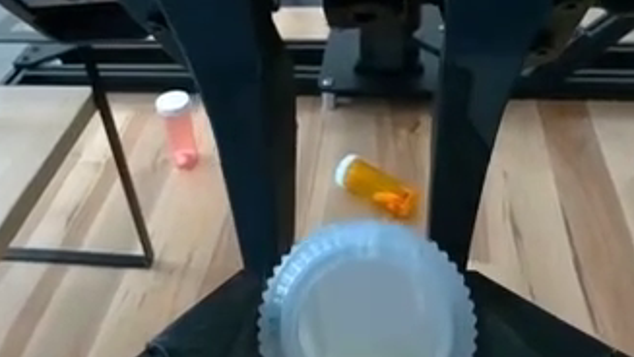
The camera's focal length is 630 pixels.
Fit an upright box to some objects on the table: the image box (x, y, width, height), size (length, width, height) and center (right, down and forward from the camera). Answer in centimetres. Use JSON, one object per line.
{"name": "black metal bracket", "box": [4, 60, 151, 210], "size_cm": [12.4, 2.5, 14.7], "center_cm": [-17.4, 0.3, 41.6]}
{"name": "orange pill bottle", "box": [335, 155, 84, 64], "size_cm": [6.4, 2.2, 2.2], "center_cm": [4.6, 0.8, 48.5]}

